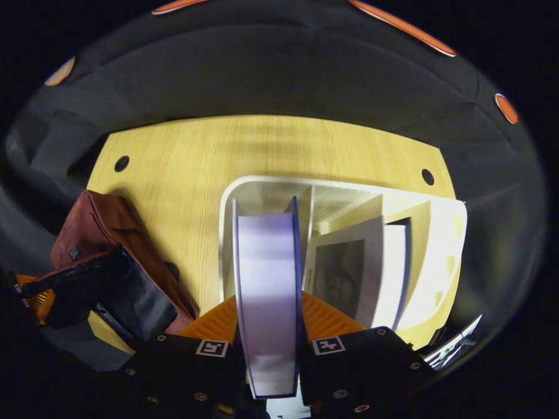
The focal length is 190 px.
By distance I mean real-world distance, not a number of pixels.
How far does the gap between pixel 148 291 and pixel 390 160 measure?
64.3 cm

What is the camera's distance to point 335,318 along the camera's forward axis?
94 mm

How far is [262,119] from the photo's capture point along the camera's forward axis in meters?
0.405

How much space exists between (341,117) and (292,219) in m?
0.390

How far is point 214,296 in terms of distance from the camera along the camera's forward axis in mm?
302

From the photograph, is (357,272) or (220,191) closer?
(357,272)

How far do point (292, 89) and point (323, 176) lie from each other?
8.31 inches

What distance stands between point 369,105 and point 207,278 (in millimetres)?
513

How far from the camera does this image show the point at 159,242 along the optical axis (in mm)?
317

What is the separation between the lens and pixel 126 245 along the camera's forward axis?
218 mm

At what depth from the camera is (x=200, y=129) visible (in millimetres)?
389

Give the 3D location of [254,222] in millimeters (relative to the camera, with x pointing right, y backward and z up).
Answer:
(-16, -123, -10)

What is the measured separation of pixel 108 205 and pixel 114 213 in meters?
0.022

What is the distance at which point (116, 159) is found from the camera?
14.16 inches

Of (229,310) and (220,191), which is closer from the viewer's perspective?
(229,310)

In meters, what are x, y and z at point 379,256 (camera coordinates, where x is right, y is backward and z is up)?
(0.074, -0.118, -0.038)

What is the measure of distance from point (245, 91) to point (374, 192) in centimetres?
31.0

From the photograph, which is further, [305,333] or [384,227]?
[384,227]

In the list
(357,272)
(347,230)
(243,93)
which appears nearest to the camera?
(357,272)

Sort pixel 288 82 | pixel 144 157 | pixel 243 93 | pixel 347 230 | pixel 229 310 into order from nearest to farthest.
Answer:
pixel 229 310 < pixel 347 230 < pixel 288 82 < pixel 243 93 < pixel 144 157

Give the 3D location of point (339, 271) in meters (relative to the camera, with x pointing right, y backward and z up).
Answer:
(0.063, -0.176, -0.071)

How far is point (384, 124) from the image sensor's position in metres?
0.371

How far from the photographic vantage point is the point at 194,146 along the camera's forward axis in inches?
14.83
